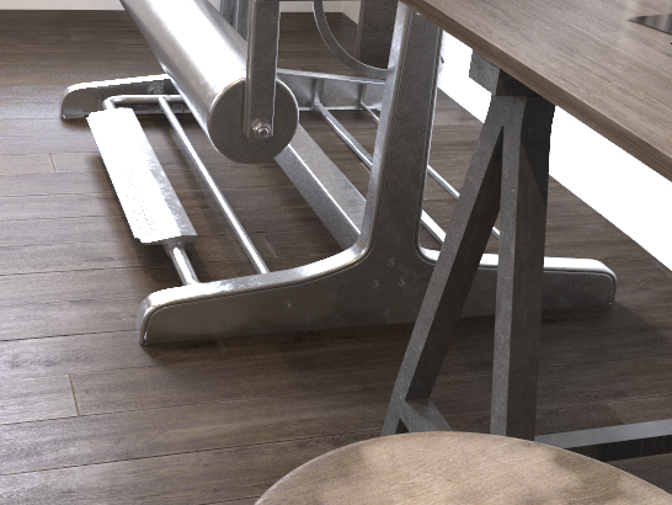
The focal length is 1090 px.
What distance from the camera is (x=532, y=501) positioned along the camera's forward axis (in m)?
0.64

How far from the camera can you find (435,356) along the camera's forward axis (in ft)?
4.16

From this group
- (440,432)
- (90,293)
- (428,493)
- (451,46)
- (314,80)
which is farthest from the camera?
(451,46)

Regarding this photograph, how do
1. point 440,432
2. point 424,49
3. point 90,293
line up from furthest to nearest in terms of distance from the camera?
point 90,293, point 424,49, point 440,432

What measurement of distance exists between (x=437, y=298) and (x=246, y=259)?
0.85m

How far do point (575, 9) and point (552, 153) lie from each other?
1421 mm

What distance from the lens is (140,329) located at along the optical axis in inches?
66.9

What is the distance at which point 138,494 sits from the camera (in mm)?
1390

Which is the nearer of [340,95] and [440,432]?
[440,432]

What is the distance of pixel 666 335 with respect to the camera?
192 centimetres

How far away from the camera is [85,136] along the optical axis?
2.48 metres

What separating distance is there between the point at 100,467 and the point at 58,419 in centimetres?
12

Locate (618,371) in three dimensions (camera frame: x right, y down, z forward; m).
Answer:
(0.46, 0.19, 1.80)

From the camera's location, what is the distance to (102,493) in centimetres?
138

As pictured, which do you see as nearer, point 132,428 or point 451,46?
point 132,428

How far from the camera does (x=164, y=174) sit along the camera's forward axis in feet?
6.98

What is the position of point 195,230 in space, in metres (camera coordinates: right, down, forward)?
(-0.25, -0.04, 1.92)

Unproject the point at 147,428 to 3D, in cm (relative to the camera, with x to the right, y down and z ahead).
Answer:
(-27, 25, 152)

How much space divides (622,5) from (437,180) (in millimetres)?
1250

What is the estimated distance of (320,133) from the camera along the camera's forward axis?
2.65m

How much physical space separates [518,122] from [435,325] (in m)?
0.30

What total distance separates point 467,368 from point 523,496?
1.11 metres

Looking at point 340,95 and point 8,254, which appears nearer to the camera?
point 8,254
